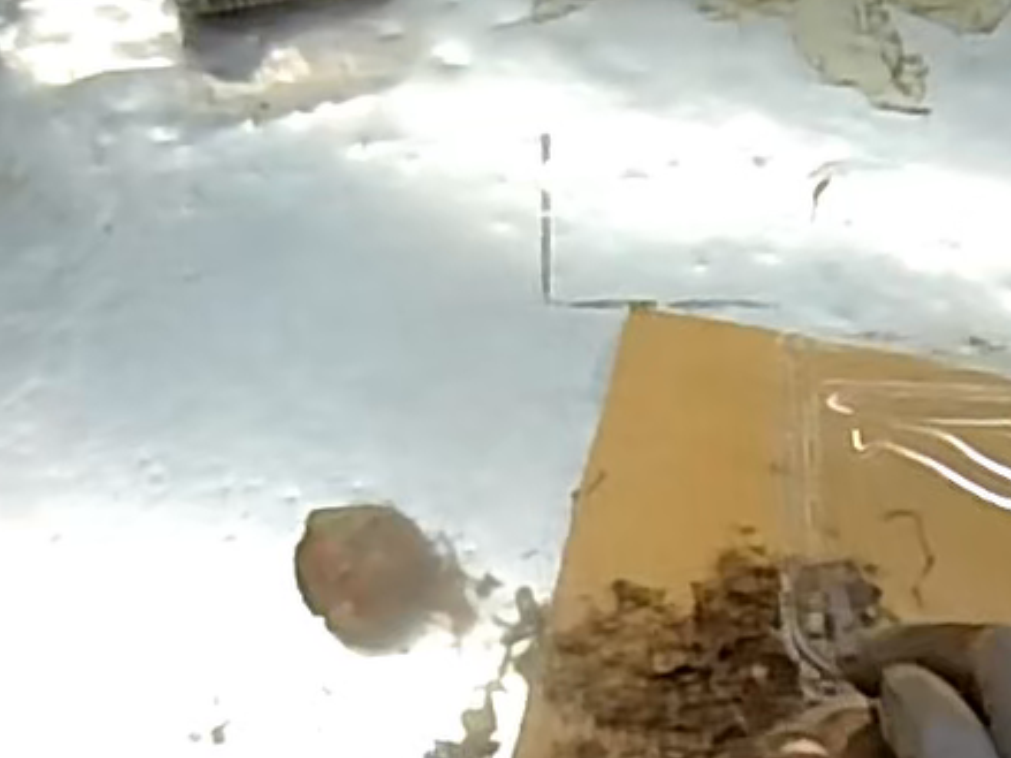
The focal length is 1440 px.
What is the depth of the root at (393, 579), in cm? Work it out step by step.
Edge pixels: (294, 578), (468, 579)
True span: about 6.6 cm
Span in the image = sqrt((468 - 294)^2 + (579 - 578)^2) = 174 px
Distance = focal length * true span / span in the image = 1440 * 6.6 / 174 = 54.6 cm
